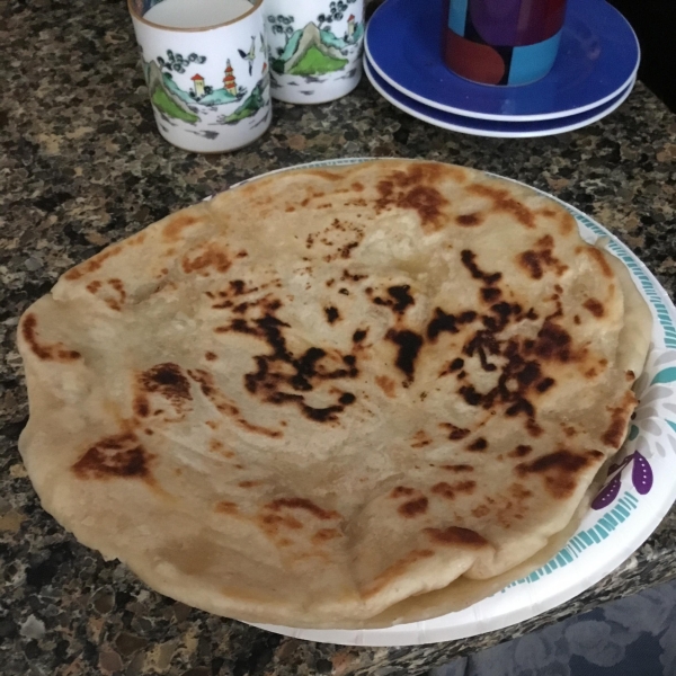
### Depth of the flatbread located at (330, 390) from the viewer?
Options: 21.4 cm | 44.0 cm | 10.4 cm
44.0 cm

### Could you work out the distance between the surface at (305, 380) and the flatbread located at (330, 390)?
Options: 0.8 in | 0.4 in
0.4 in

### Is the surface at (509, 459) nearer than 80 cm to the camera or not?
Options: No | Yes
Yes

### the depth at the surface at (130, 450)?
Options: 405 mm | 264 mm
405 mm

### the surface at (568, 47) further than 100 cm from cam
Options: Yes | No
No

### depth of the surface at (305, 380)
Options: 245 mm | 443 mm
443 mm

